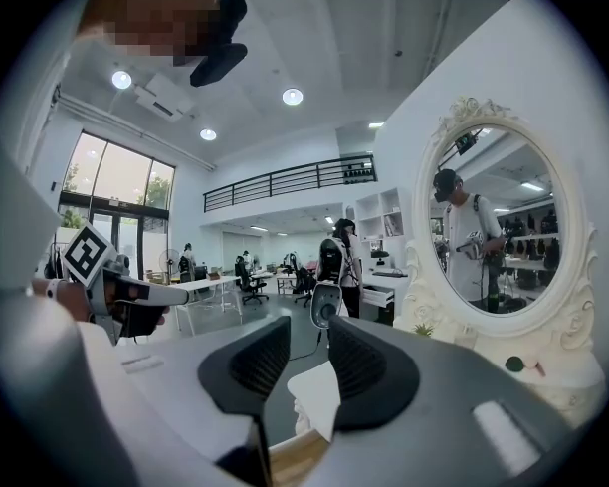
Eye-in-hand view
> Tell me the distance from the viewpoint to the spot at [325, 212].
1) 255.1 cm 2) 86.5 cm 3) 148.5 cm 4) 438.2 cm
4
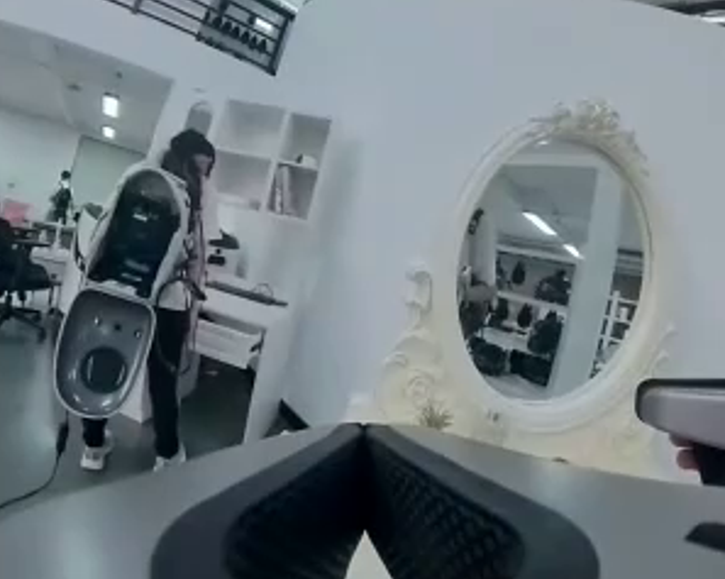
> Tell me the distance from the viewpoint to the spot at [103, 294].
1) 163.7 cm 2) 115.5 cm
2
